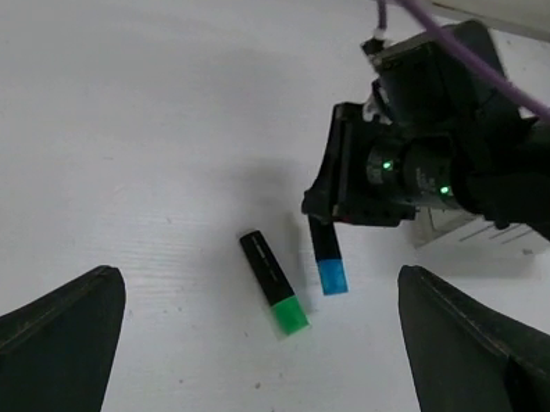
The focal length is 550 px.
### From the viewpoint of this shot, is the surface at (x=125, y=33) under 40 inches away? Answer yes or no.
Yes

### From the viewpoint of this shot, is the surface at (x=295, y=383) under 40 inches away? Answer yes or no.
Yes

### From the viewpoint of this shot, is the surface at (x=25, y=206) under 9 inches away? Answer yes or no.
No

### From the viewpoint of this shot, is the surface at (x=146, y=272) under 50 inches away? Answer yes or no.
Yes

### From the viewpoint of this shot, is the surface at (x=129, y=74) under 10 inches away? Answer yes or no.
No

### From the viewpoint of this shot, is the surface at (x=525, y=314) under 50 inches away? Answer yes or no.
Yes

